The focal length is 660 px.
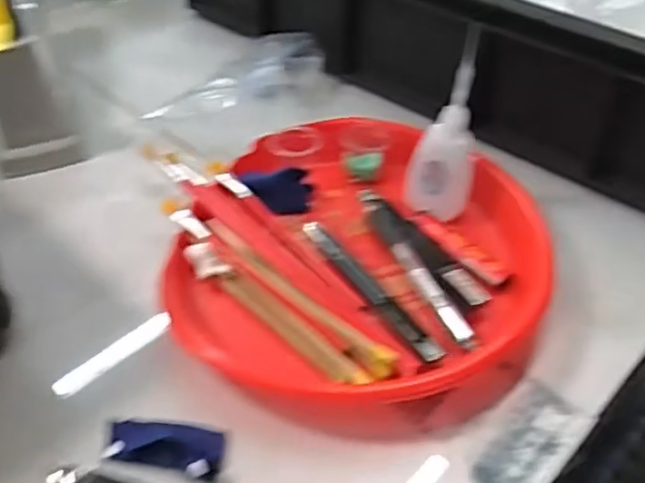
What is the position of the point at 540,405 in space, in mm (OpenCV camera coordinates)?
(124, 93, 376)

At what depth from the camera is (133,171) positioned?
0.52 m

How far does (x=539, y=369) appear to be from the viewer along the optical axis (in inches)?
15.43

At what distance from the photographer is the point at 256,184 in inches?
18.97

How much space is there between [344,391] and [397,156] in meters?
0.20

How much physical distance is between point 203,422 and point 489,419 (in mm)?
159

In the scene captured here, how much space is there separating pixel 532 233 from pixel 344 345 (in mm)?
149

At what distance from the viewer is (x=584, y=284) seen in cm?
43.5

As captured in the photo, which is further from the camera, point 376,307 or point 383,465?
point 376,307

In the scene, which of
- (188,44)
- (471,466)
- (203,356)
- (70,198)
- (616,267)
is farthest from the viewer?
(188,44)

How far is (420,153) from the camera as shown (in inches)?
18.45

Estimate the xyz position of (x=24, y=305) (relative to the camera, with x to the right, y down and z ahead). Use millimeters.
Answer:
(-185, 40, 411)

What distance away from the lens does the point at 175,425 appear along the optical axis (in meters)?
0.36

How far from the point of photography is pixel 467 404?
37.3 centimetres

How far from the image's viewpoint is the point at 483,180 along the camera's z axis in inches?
18.72

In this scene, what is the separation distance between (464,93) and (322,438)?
23.6 centimetres

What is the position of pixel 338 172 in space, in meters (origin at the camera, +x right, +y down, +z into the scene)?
(0.012, -0.053, 0.509)

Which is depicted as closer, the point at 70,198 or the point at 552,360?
the point at 552,360

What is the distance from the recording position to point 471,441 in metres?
0.36

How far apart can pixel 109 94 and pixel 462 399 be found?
469mm

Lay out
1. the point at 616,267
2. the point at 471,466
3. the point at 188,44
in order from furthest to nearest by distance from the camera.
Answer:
the point at 188,44
the point at 616,267
the point at 471,466

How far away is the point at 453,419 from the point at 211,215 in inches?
8.52

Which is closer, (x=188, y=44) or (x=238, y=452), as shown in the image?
(x=238, y=452)
